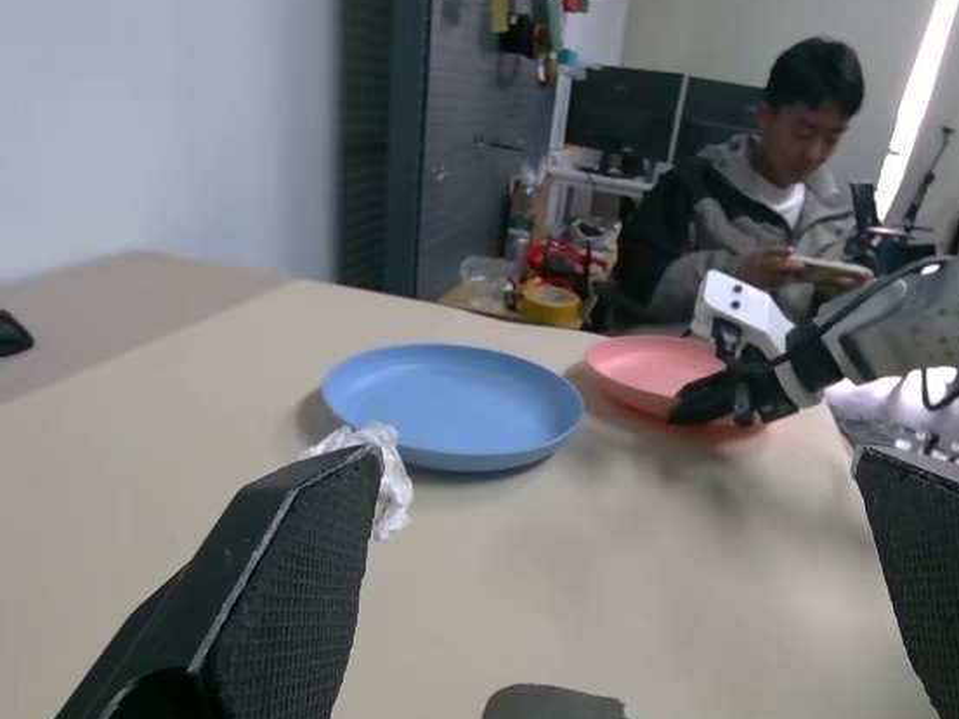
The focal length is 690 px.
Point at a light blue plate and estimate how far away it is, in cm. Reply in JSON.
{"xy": [472, 409], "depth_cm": 53.1}
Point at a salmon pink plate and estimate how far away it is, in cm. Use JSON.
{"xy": [642, 371], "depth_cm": 66.6}
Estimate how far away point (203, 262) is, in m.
0.805
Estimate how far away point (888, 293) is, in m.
0.439
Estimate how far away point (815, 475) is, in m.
0.526
